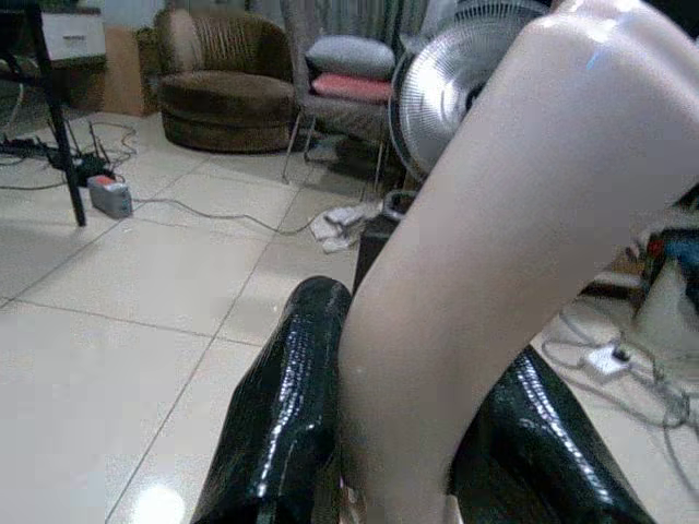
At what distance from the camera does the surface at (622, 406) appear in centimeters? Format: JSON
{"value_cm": 101.4}
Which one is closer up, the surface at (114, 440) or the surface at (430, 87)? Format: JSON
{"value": "surface at (114, 440)"}
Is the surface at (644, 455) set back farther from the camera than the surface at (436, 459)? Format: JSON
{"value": true}
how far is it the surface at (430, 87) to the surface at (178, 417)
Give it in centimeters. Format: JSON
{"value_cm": 85.4}
